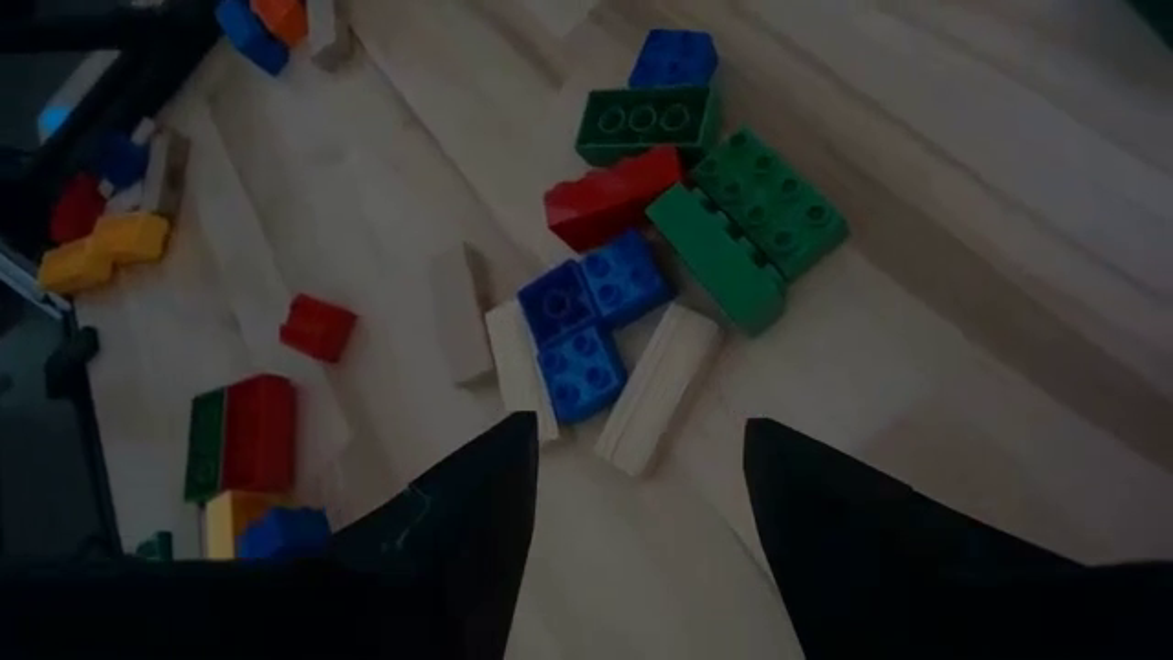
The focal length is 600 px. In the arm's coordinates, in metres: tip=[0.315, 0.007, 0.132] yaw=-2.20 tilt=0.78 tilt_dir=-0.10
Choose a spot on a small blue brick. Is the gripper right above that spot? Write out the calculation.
Small blue brick: at (583, 374)
Spot straight below the gripper: (786, 476)
Gap right in the picture ~ -0.076 m
Gap up in the picture ~ 0.043 m
Picture right, in the arm's axes = (cos(yaw), sin(yaw)) = (cos(-2.20), sin(-2.20)) = (-0.589, -0.808)
Picture up, in the arm's axes = (-sin(yaw), cos(yaw)) = (0.808, -0.589)
Move = gap right * picture right + gap up * picture up = -0.076 * (-0.589, -0.808) + 0.043 * (0.808, -0.589) = (0.080, 0.036) m
Target = tip + move = (0.315, 0.007) + (0.080, 0.036) = (0.395, 0.043) m
Distance to move = sqrt(0.080**2 + 0.036**2) = 0.088 m
Lined up (within 0.02 m)? 0.088 >= 0.02, so no
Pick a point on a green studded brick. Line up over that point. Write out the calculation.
Green studded brick: at (730, 266)
Spot straight below the gripper: (786, 476)
Gap right in the picture ~ -0.008 m
Gap up in the picture ~ 0.078 m
Picture right, in the arm's axes = (cos(yaw), sin(yaw)) = (cos(-2.20), sin(-2.20)) = (-0.589, -0.808)
Picture up, in the arm's axes = (-sin(yaw), cos(yaw)) = (0.808, -0.589)
Move = gap right * picture right + gap up * picture up = -0.008 * (-0.589, -0.808) + 0.078 * (0.808, -0.589) = (0.068, -0.039) m
Target = tip + move = (0.315, 0.007) + (0.068, -0.039) = (0.383, -0.032) m
Distance to move = sqrt(0.068**2 + (-0.039)**2) = 0.078 m
Lined up before the move (within 0.02 m)? 0.078 >= 0.02, so no
